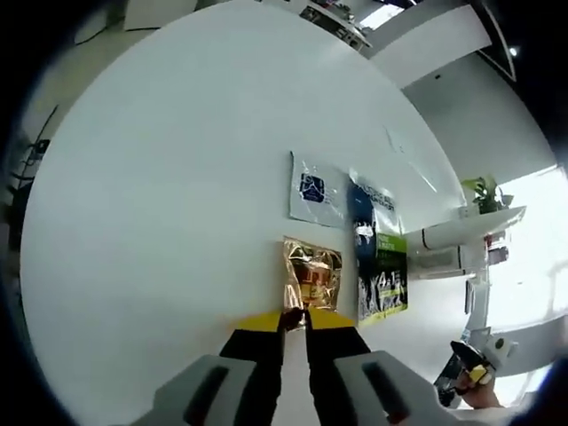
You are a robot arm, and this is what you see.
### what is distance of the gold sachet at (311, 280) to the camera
13.3 cm

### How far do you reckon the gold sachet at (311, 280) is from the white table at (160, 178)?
12.9 cm

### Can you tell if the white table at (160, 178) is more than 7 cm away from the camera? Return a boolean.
true

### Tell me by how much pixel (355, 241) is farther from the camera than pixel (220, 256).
5.6 cm

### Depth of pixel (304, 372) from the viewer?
12.1 cm

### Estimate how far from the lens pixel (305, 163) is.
16.7 cm

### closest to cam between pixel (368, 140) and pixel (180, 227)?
pixel (180, 227)

